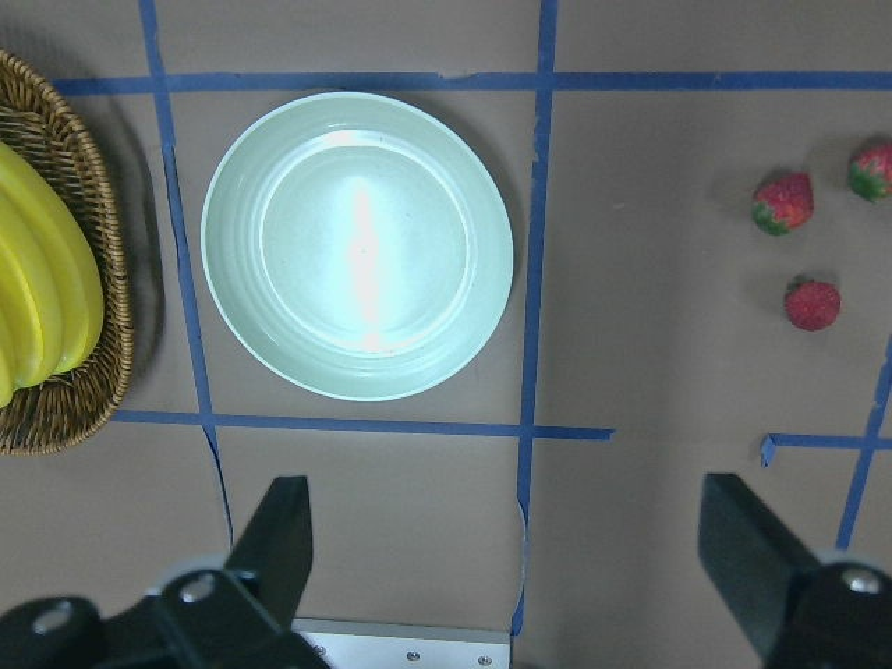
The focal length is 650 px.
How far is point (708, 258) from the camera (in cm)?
41.6
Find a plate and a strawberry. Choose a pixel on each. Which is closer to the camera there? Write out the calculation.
Plate: pixel (357, 251), depth ≈ 42.4 cm
Strawberry: pixel (782, 202), depth ≈ 37.5 cm
Comparison: 37.5 < 42.4
Closer: strawberry
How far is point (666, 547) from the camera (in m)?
0.496
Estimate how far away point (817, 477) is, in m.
0.465
